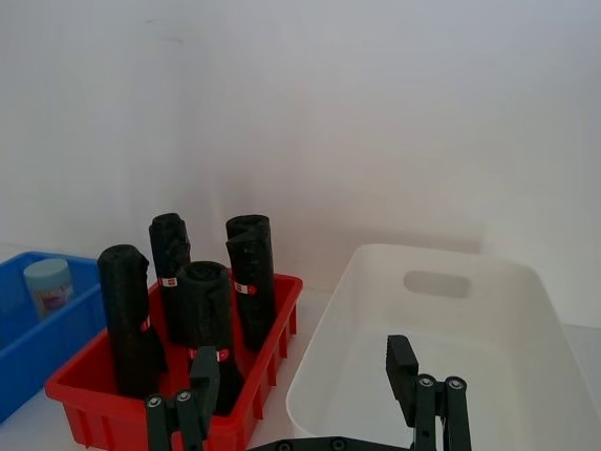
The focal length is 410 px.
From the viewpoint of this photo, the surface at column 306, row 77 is 515 millimetres away.
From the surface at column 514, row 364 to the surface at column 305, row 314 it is 256 millimetres.
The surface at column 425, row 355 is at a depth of 477 millimetres.
